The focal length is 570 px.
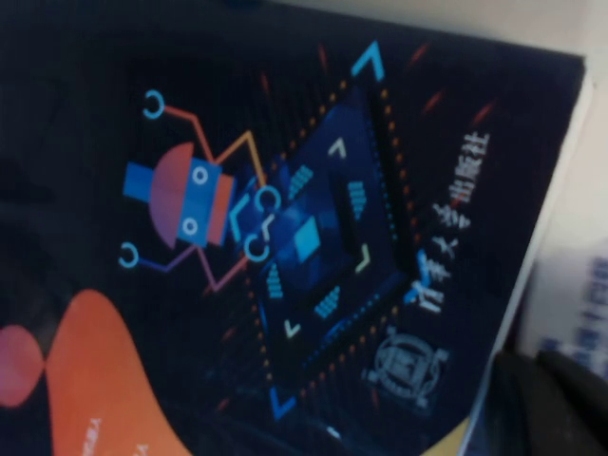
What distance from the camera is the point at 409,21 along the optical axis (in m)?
0.137

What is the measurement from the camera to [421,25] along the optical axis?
0.446 ft

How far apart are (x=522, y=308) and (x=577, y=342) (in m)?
0.013

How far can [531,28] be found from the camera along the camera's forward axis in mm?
126

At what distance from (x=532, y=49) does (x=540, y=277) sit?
0.166ft

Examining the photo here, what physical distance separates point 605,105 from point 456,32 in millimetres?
36

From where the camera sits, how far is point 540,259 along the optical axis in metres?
0.129

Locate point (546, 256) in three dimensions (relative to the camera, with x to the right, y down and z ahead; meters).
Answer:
(0.056, 0.003, 0.129)

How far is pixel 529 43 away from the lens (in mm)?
127

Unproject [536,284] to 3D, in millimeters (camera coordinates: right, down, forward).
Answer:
(54, 9, 130)

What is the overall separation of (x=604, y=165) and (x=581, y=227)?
0.014 m

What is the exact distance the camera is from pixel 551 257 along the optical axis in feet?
0.422

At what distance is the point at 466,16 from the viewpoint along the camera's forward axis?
13.1 cm

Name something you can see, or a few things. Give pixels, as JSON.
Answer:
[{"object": "cover", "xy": [285, 237]}]

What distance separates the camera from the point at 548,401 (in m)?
0.089
